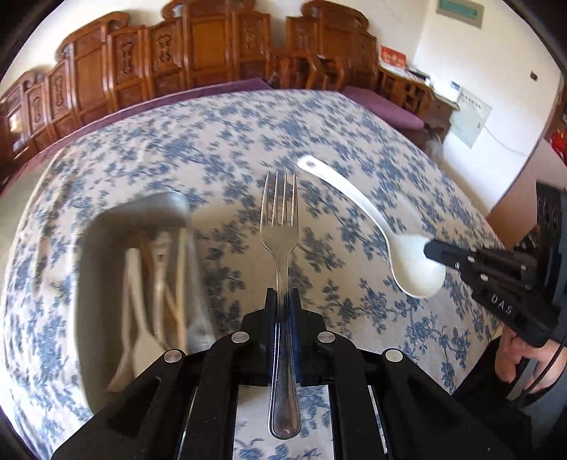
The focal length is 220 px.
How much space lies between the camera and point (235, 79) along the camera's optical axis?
0.949 meters

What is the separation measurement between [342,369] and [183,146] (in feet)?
1.307

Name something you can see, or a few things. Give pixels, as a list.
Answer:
- metal fork (280, 248)

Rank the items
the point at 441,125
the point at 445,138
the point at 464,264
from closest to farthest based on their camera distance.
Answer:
the point at 464,264, the point at 441,125, the point at 445,138

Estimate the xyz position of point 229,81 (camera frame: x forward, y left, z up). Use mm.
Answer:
(952, 300, 890)

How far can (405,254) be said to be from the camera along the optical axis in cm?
17.5

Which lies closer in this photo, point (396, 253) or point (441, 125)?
point (396, 253)

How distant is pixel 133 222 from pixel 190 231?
6.8 centimetres

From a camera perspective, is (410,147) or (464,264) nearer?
(464,264)

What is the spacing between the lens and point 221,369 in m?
0.061

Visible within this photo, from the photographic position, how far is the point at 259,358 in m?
0.072

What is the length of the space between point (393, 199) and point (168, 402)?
0.351 m

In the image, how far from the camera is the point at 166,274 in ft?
0.634

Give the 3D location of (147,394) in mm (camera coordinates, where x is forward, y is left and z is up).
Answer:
(46, 43, -49)

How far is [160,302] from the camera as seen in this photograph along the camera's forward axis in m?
0.173

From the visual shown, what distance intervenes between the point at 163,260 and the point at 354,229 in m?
0.220

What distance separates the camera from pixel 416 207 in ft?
0.987

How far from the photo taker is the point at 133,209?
0.617ft
